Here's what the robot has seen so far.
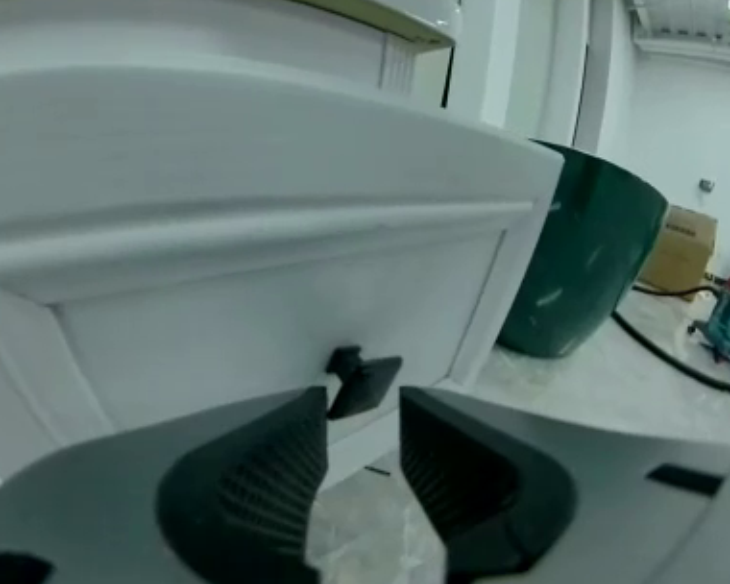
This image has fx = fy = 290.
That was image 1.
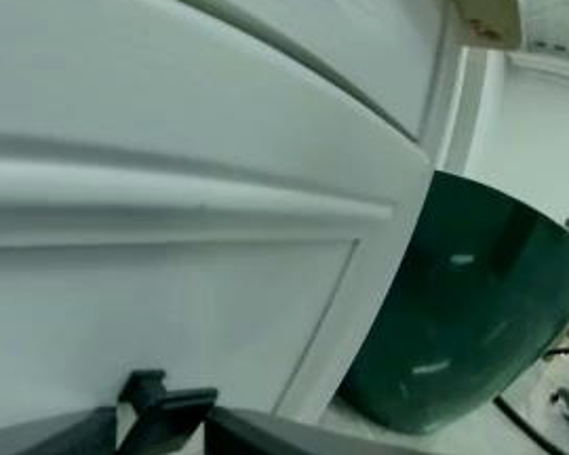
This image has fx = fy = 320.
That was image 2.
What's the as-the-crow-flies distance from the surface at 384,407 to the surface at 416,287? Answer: ~380 millimeters
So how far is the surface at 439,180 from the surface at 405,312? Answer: ~334 millimeters
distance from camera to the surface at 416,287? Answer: ~721 millimeters
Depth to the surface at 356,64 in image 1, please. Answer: ~237 millimeters
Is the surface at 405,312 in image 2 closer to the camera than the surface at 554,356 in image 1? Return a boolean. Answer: true
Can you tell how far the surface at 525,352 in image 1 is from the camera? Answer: ~936 millimeters
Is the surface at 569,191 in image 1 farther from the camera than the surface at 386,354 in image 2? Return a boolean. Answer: false
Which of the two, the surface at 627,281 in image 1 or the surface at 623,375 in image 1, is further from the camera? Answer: the surface at 623,375 in image 1
